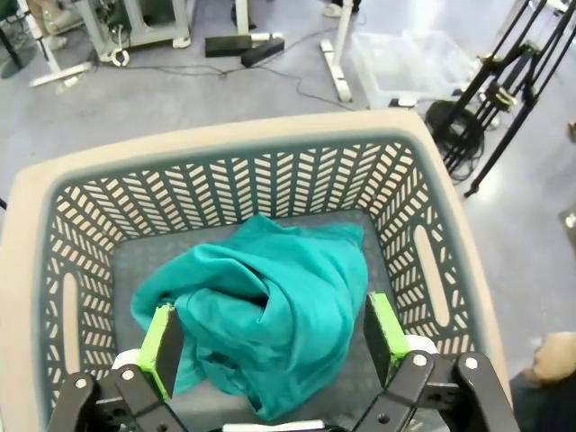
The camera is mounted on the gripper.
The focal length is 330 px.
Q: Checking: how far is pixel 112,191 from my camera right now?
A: 0.245 m.
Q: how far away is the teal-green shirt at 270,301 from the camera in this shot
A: 0.168 m.
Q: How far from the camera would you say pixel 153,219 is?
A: 0.298 m.
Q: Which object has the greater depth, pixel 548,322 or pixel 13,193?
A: Pixel 548,322.
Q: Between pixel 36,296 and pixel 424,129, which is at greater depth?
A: Pixel 424,129.
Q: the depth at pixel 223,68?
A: 1.671 m.
